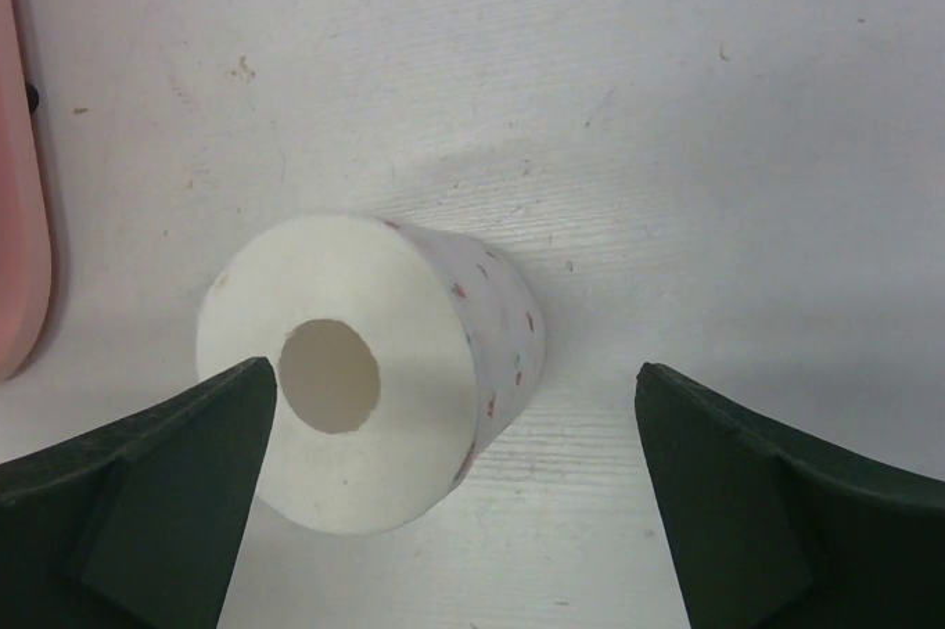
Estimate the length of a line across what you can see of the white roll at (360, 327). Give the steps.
True span ≈ 10.2 cm
Opposite edges: (306, 217), (444, 495)
Span in the image = sqrt((444 - 306)^2 + (495 - 217)^2) = 310 px
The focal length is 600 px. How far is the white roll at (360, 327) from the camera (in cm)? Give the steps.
Depth = focal length * true span / span in the image = 600 * 10.2 / 310 = 19.7 cm
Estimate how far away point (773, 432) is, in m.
0.097
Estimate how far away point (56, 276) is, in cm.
39.2
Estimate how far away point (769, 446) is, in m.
0.089
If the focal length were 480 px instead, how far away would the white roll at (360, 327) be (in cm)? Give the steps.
Depth = focal length * true span / span in the image = 480 * 10.2 / 310 = 15.8 cm
